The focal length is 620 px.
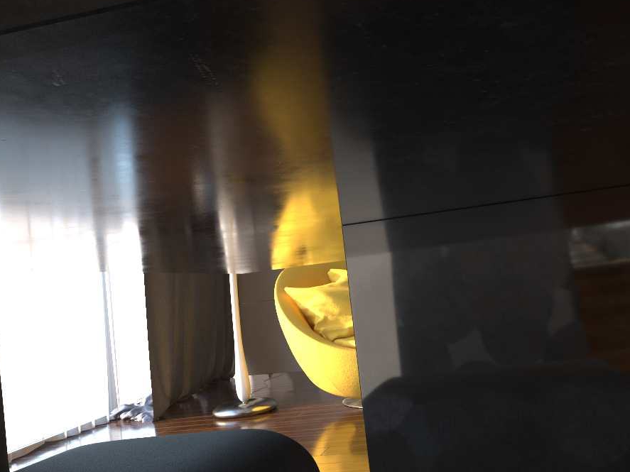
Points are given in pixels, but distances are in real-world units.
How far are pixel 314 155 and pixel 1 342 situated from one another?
3.61 meters

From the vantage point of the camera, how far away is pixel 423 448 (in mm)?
561

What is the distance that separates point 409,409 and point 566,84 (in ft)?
1.34

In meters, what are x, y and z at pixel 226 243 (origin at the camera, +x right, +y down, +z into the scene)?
(-0.09, 0.01, 0.64)

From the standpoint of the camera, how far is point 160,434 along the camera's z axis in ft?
12.1

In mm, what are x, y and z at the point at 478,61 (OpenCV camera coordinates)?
(50, -54, 188)

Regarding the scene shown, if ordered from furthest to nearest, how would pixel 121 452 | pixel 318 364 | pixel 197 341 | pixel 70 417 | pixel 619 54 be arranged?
pixel 197 341
pixel 70 417
pixel 318 364
pixel 121 452
pixel 619 54

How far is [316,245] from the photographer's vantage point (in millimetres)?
796

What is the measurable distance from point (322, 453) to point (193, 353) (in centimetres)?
261

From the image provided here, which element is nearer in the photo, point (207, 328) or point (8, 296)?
point (8, 296)

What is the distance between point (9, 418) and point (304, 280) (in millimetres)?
1777

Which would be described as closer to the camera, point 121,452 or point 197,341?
point 121,452

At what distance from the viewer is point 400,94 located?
213 millimetres

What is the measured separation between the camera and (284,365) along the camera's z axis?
604cm

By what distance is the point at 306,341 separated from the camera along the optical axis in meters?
3.44

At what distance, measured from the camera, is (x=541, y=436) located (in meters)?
0.53

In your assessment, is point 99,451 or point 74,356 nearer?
point 99,451

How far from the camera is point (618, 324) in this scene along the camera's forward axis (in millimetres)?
519

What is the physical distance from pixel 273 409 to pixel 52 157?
388cm

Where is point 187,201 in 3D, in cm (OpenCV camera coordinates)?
(-7, -2, 38)

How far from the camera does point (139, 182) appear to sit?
1.03 feet

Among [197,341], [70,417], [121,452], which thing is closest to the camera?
[121,452]

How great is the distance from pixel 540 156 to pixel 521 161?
0.01m
